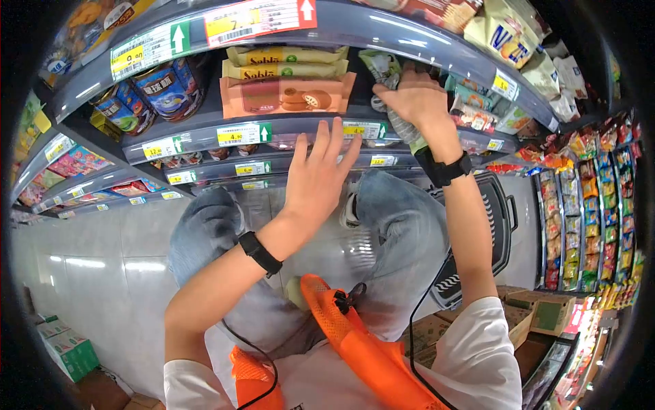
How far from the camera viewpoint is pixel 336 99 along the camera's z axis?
1.009ft

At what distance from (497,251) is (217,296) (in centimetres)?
92.1

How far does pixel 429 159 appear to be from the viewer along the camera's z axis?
0.945ft

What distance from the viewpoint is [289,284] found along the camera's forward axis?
0.730m

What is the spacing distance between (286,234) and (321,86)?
8.57 inches

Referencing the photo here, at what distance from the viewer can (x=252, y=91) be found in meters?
0.257

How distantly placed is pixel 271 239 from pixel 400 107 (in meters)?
0.255

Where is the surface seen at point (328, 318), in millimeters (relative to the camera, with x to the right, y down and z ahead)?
(-4, 229, 378)

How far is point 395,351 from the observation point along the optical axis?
0.783 ft

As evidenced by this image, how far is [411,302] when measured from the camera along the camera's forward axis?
14.74 inches

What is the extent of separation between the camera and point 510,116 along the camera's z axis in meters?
0.405

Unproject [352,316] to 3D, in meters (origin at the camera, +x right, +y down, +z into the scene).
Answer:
(0.050, 0.250, 0.422)

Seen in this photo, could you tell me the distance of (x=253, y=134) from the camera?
32.7cm

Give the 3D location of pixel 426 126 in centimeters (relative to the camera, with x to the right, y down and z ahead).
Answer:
(12.7, -10.2, 24.4)

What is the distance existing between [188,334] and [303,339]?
26.9cm

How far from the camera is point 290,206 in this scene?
0.876 feet
